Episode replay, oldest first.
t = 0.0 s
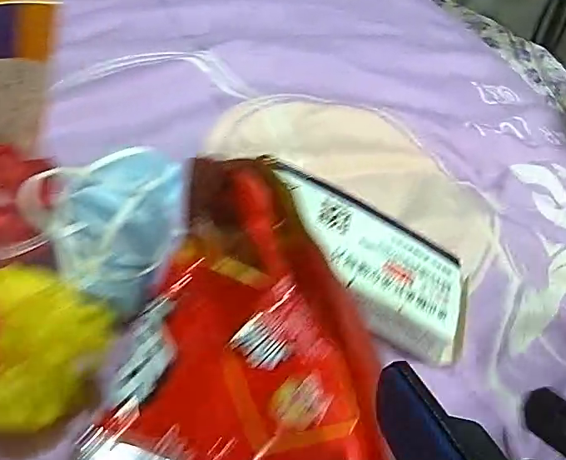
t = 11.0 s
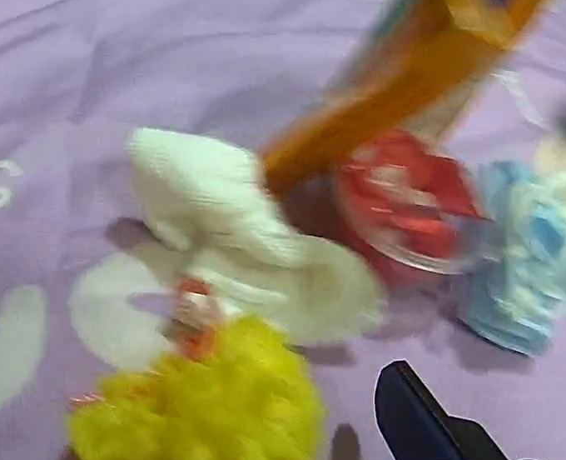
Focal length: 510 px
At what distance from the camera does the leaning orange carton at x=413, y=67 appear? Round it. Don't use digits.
eleven centimetres
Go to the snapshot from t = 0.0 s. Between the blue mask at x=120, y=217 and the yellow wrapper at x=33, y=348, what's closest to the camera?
the yellow wrapper
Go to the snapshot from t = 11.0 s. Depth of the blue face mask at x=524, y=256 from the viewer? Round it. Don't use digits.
fourteen centimetres
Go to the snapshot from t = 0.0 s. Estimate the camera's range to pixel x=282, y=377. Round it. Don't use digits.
thirteen centimetres
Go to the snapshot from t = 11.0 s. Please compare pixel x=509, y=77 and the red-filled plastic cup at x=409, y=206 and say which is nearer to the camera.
the red-filled plastic cup at x=409, y=206
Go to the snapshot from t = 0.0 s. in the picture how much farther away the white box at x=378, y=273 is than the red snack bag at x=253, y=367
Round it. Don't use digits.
seven centimetres
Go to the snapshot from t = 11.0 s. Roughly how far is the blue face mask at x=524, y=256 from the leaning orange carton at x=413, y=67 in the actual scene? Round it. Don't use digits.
seven centimetres
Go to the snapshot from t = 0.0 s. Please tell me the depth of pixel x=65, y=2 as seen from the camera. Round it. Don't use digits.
thirty-four centimetres
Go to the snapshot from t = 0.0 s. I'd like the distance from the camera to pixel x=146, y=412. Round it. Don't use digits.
eleven centimetres
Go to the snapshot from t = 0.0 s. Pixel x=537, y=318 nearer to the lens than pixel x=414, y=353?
nope
